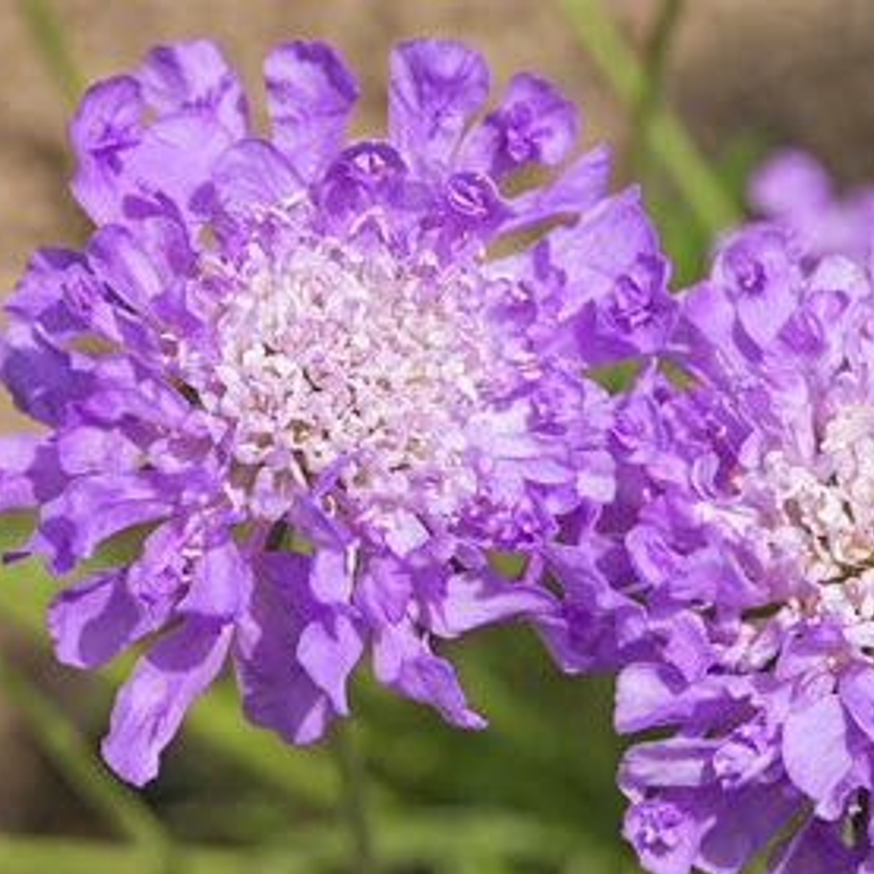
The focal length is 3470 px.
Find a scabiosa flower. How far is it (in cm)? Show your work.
Position in the image: (310, 377)
Opposite edges: (108, 761), (525, 74)
Apparent size = √((525 - 108)² + (761 - 74)²) = 804 px
True size ≈ 5.3 cm
Depth = focal length · true size / apparent size = 3470 · 5.3 / 804 = 22.9 cm
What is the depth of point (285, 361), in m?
0.230
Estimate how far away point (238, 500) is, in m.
0.226
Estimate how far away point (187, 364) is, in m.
0.228
